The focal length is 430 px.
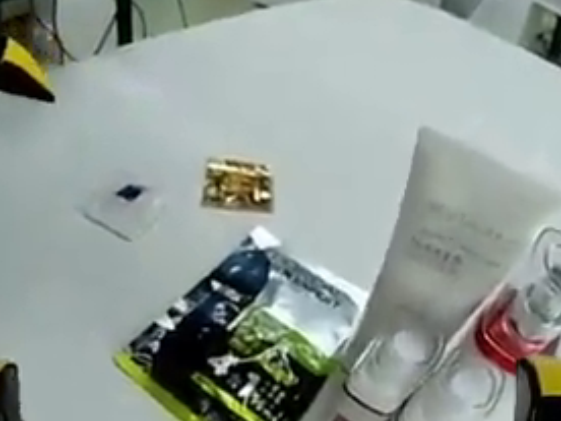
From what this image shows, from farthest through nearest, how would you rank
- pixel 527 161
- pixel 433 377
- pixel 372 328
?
pixel 527 161, pixel 372 328, pixel 433 377

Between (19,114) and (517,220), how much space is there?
0.507 m

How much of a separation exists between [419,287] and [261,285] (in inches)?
6.23

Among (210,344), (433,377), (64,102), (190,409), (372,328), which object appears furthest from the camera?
(64,102)

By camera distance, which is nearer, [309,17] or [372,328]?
[372,328]

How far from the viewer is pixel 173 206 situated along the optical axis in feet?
1.200

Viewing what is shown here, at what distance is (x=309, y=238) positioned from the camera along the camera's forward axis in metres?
0.361

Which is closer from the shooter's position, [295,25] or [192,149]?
[192,149]

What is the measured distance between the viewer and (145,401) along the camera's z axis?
0.239 m

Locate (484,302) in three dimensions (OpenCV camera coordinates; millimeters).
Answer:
(87, 40, 166)

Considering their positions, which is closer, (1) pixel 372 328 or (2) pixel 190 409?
(1) pixel 372 328

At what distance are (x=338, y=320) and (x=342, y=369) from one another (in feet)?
0.131

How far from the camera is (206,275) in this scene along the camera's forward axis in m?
0.319

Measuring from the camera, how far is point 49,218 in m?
0.333

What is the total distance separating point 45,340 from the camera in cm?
25.5

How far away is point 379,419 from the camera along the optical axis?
17.8 cm

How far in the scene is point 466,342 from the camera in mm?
164

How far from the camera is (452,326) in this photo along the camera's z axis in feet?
0.569

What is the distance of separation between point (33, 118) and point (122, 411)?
14.06 inches

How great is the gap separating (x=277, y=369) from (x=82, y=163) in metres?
0.272

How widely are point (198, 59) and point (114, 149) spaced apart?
235 mm

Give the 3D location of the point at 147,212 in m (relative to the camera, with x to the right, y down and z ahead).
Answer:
(-0.114, 0.003, 0.357)

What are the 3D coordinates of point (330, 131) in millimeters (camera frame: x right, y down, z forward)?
(57, -90, 485)
